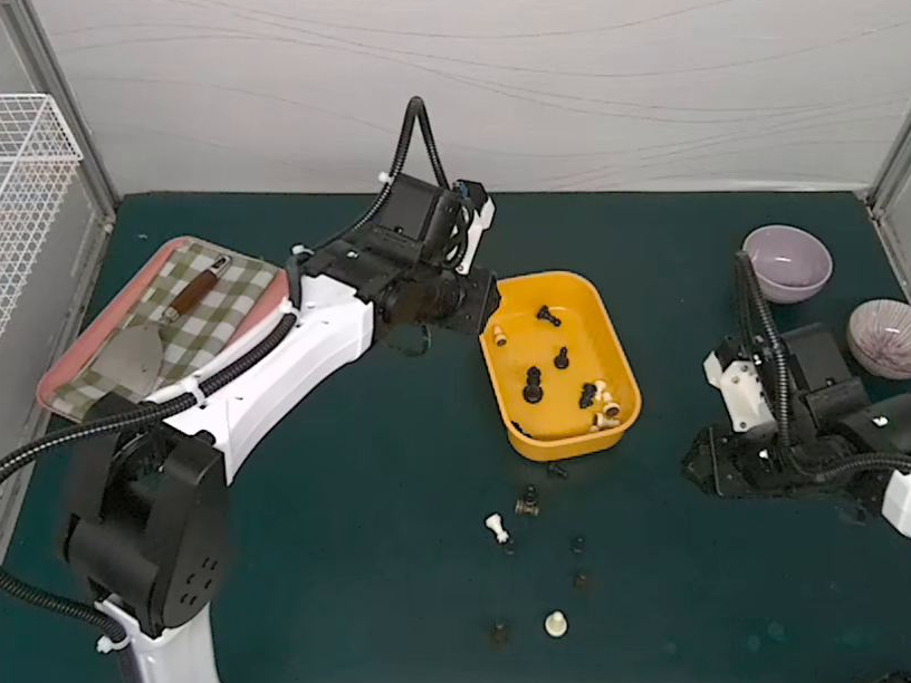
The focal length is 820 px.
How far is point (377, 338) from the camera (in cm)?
65.1
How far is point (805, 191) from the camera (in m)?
1.247
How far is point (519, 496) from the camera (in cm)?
92.4
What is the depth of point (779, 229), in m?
1.118
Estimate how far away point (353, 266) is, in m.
0.649
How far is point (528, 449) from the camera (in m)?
0.930
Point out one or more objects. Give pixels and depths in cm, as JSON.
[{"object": "purple bowl upright", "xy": [788, 266], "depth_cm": 112.0}, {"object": "purple ribbed bowl", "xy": [892, 339], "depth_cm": 105.5}]
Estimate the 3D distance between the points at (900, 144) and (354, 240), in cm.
88.4
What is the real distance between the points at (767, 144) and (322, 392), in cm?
85.8
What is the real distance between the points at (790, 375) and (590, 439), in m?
0.306
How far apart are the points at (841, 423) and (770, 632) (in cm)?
36.7
